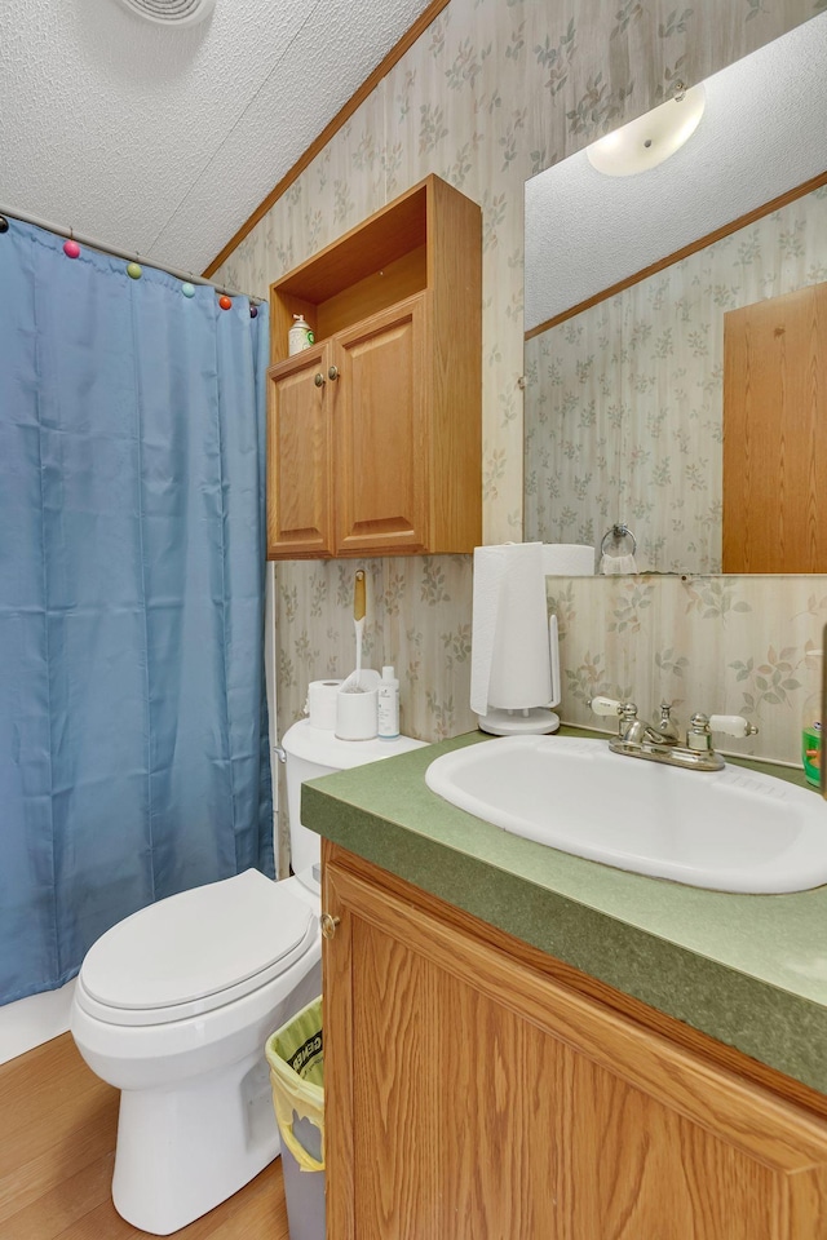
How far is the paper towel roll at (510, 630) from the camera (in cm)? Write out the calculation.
Opposite edges: (510, 544), (510, 711)
Physical size ≈ 31.4 cm
Size in pixels = 711 − 544 = 167 px
Focal length ≈ 590 px
Distance from the camera = focal length × physical size / size in pixels = 590 × 31.4 / 167 = 110.9 cm
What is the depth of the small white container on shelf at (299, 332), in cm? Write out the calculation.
Opposite edges: (295, 314), (295, 355)
Physical size ≈ 11.3 cm
Size in pixels = 355 − 314 = 41 px
Distance from the camera = focal length × physical size / size in pixels = 590 × 11.3 / 41 = 162.6 cm
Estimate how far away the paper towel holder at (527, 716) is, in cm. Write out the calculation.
Opposite edges: (556, 619), (479, 729)
Physical size ≈ 26.2 cm
Size in pixels = √((556 − 479)² + (729 − 619)²) = 134 px
Distance from the camera = focal length × physical size / size in pixels = 590 × 26.2 / 134 = 115.4 cm
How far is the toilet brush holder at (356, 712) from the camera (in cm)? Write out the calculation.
Opposite edges: (356, 692), (356, 741)
Physical size ≈ 11.9 cm
Size in pixels = 741 − 692 = 49 px
Distance from the camera = focal length × physical size / size in pixels = 590 × 11.9 / 49 = 143.3 cm
